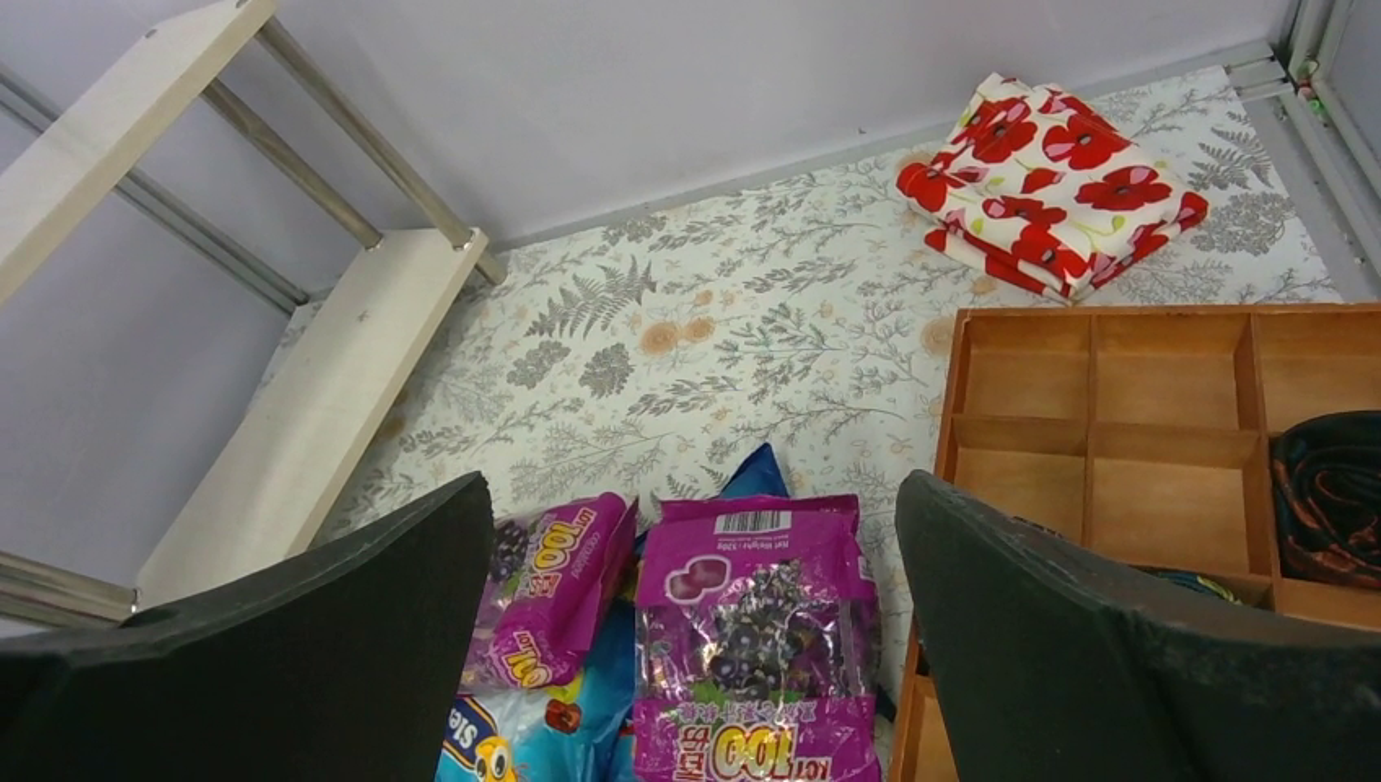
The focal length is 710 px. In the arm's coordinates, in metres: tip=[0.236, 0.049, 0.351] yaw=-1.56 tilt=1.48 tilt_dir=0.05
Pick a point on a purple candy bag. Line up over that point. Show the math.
Purple candy bag: pixel (759, 623)
Going straight down, the gripper lands at: (931, 732)
Error right in the picture ≈ -0.070 m
Error up in the picture ≈ 0.047 m
Picture right, in the arm's axes = (cos(yaw), sin(yaw)) = (cos(-1.56), sin(-1.56)) = (0.011, -1.000)
Picture up, in the arm's axes = (-sin(yaw), cos(yaw)) = (1.000, 0.011)
Move = error right * picture right + error up * picture up = -0.070 * (0.011, -1.000) + 0.047 * (1.000, 0.011) = (0.046, 0.071) m
Target = tip + move = (0.236, 0.049) + (0.046, 0.071) = (0.282, 0.120) m
Distance to move = sqrt(0.046^2 + 0.071^2) = 0.085 m
Lined up already (within 0.02 m)? 0.085 >= 0.02, so no
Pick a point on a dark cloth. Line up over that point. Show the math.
Dark cloth: pixel (1326, 455)
Going straight down, the gripper lands at: (931, 732)
Error right in the picture ≈ 0.224 m
Error up in the picture ≈ 0.108 m
Picture right, in the arm's axes = (cos(yaw), sin(yaw)) = (cos(-1.56), sin(-1.56)) = (0.011, -1.000)
Picture up, in the arm's axes = (-sin(yaw), cos(yaw)) = (1.000, 0.011)
Move = error right * picture right + error up * picture up = 0.224 * (0.011, -1.000) + 0.108 * (1.000, 0.011) = (0.110, -0.223) m
Target = tip + move = (0.236, 0.049) + (0.110, -0.223) = (0.346, -0.174) m
Distance to move = sqrt(0.110^2 + (-0.223)^2) = 0.249 m
Lined up already (within 0.02 m)? 0.249 >= 0.02, so no
